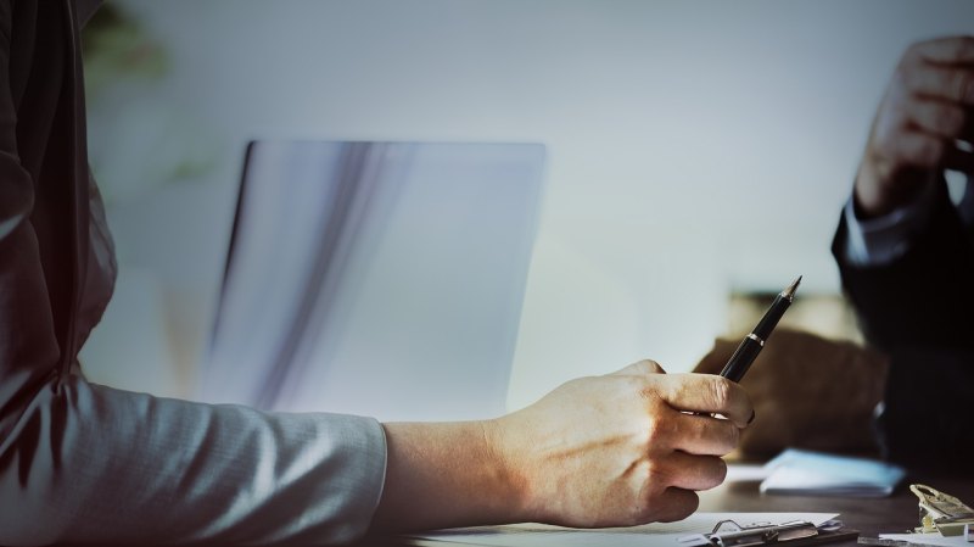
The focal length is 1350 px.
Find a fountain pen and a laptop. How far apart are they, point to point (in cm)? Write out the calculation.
Fountain pen: pixel (759, 335), depth ≈ 72.8 cm
Laptop: pixel (376, 279), depth ≈ 115.2 cm
Difference across the image ≈ 24.3 cm
Depth difference = 115.2 - 72.8 = 42.4 cm
Total distance = √(difference across the image² + depth difference²) = √(24.3² + 42.4²) = 48.9 cm
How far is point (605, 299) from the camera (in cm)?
109.7
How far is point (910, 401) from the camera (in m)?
1.068
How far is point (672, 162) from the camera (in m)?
1.093
